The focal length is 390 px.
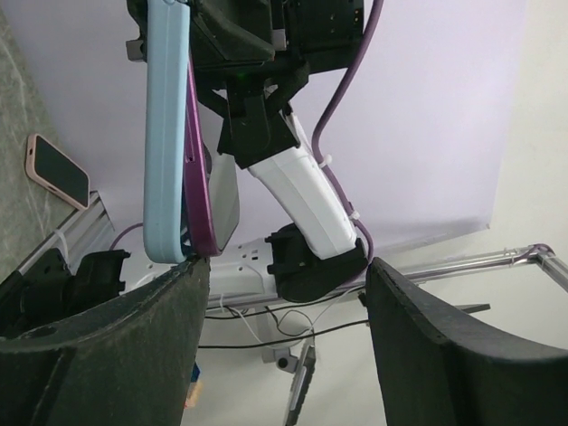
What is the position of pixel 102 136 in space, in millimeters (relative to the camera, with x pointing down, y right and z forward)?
(-141, -331, 729)

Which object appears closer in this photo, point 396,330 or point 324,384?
point 396,330

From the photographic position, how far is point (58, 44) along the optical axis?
652mm

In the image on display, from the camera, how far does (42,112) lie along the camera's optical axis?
0.66 m

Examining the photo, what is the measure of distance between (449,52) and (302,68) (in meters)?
0.56

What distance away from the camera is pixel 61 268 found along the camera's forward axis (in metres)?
0.61

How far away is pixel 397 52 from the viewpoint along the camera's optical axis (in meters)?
0.71

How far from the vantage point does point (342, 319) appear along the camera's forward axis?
91.3 cm

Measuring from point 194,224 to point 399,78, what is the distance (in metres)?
0.71

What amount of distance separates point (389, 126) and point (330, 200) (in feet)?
1.47

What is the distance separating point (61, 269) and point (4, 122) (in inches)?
8.93

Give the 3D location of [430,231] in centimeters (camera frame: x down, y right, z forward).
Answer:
(4.7, 36.2, 94.1)

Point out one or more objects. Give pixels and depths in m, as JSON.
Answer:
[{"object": "pink-cased phone", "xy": [59, 170], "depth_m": 0.655}]

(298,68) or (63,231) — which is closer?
(298,68)

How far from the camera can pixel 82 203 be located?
705 mm

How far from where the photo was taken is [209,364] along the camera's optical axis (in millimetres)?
1193

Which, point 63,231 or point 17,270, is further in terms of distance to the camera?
point 63,231

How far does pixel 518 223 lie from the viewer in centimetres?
100.1
